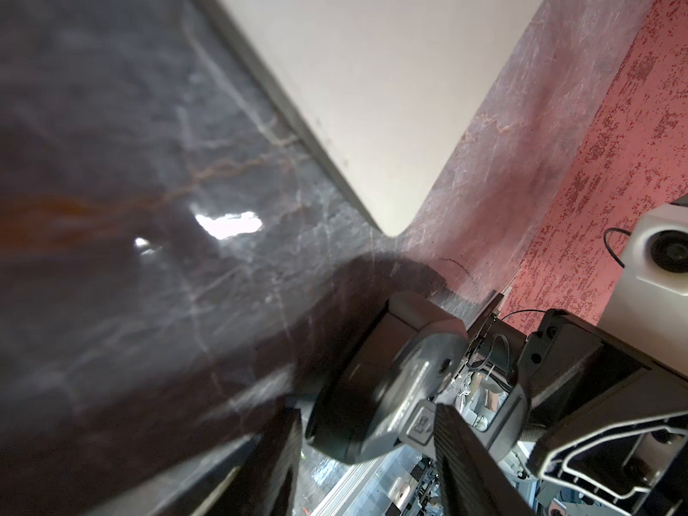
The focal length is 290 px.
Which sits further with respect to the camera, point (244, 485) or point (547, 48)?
point (547, 48)

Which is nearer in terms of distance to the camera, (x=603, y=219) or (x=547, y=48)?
(x=547, y=48)

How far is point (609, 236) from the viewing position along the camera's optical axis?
55.3 cm

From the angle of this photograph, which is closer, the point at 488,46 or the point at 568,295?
the point at 488,46

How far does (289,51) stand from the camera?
35mm

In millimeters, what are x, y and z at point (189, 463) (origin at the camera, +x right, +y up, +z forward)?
(-36, -45, 72)

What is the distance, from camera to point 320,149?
48 mm

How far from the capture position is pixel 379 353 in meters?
0.083

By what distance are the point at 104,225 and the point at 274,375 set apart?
0.056 m

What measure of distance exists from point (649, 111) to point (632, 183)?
0.121 m

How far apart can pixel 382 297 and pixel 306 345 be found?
0.130 feet

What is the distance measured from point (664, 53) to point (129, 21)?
0.791 m

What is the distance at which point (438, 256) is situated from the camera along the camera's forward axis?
0.149 metres

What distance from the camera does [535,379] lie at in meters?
0.142

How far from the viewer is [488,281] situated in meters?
0.341

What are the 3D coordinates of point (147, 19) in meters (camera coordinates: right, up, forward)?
(-0.021, 0.025, 0.034)

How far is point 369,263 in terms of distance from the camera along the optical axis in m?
0.095

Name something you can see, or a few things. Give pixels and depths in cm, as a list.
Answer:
- black mouse [374, 389]: 8.0 cm
